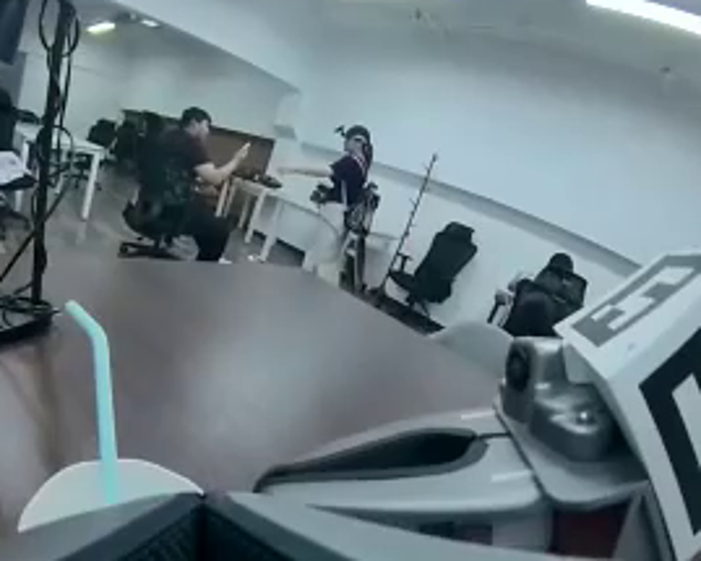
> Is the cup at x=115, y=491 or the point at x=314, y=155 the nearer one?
The cup at x=115, y=491.
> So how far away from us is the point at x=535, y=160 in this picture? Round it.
4.0 m.
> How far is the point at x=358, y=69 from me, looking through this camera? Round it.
4.6 m.
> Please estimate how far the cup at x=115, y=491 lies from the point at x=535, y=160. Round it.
4.5 m.
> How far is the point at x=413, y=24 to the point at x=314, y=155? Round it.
1.9 m.
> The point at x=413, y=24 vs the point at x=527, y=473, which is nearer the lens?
The point at x=527, y=473.
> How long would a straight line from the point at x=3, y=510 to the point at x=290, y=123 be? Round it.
5.4 m.
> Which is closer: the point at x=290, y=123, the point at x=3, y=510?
The point at x=3, y=510.
